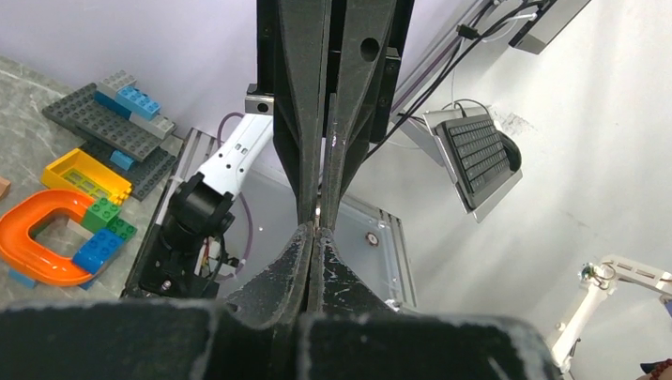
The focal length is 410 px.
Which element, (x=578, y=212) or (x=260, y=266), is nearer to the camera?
(x=260, y=266)

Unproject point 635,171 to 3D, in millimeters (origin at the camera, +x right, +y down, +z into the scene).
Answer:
(894, -56, 1202)

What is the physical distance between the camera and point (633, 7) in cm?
86.3

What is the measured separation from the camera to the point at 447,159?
62.8 cm

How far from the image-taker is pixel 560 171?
3.920 feet

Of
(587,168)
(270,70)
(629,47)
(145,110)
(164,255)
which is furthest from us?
(587,168)

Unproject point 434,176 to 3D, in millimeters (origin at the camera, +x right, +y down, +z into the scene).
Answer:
(281, -38, 1165)

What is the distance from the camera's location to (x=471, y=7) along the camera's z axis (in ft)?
2.243

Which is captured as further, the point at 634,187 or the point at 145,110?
the point at 634,187

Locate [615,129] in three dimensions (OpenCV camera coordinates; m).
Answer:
(0.757, -0.165, 1.092)

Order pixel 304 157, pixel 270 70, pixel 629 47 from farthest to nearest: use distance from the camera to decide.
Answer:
1. pixel 629 47
2. pixel 270 70
3. pixel 304 157

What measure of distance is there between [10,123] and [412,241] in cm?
110.2

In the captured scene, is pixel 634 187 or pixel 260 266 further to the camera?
pixel 634 187

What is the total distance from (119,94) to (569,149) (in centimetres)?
112.2

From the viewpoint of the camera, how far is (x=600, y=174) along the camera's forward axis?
1209mm

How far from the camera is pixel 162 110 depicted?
0.811 m

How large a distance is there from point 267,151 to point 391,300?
0.419 m

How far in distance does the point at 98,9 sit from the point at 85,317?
2.646 feet

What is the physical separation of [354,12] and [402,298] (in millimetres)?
811

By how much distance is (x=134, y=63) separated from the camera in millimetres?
740

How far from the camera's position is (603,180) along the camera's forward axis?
1226 millimetres

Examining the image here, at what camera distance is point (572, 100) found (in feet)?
3.358

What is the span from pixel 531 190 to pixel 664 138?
36.5 cm
